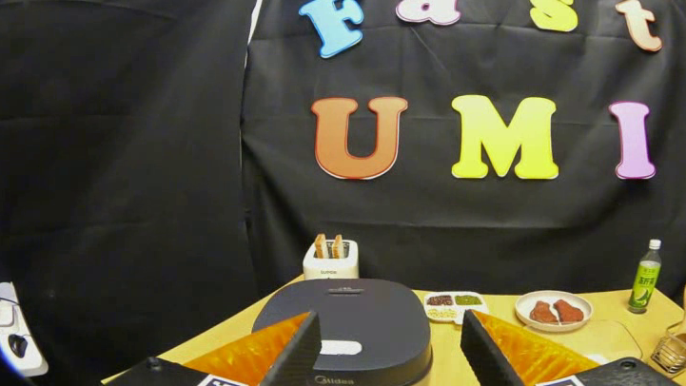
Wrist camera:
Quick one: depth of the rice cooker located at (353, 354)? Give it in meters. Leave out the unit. 0.271
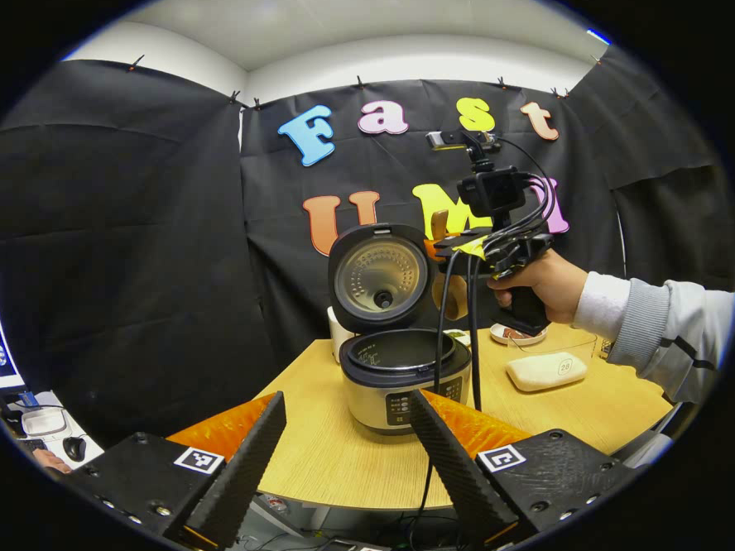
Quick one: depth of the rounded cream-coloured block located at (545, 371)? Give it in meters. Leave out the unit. 0.425
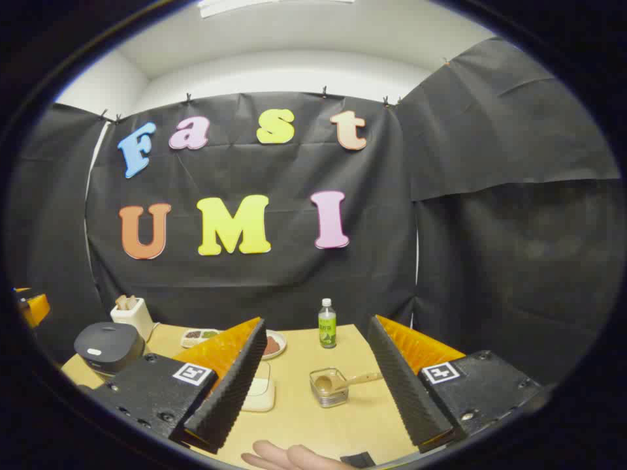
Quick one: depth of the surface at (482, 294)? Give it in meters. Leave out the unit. 0.584
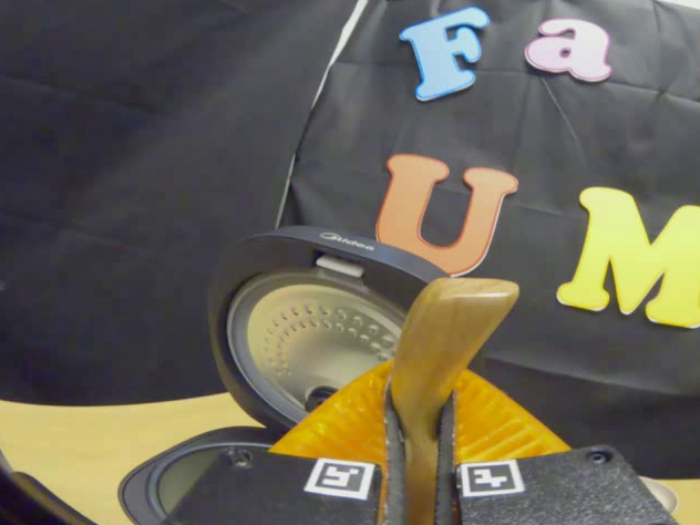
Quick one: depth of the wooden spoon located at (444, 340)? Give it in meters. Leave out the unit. 0.097
